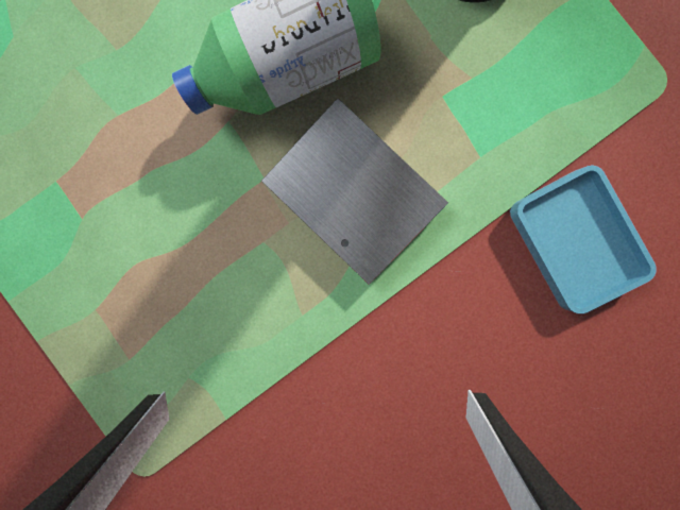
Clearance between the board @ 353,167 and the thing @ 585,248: 5.2 cm
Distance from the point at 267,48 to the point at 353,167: 9.5 cm
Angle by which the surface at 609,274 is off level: 0 deg
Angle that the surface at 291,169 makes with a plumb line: 90 deg
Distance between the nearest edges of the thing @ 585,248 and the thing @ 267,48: 14.9 cm
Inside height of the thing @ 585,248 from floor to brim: 0.9 cm
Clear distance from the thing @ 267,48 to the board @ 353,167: 1.2 cm
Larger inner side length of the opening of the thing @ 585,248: 8.9 cm
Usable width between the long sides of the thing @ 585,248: 6.1 cm
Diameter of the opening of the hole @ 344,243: 0.6 cm
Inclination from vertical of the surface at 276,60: 50 deg
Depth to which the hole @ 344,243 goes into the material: 0.7 cm
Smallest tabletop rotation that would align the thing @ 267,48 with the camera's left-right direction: 23 deg
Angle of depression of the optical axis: 86 deg
